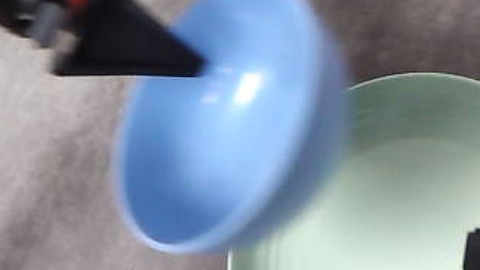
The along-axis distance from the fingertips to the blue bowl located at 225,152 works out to 231 mm.
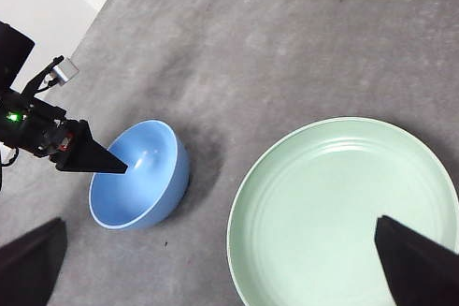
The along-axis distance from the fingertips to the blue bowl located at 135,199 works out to 347 mm.
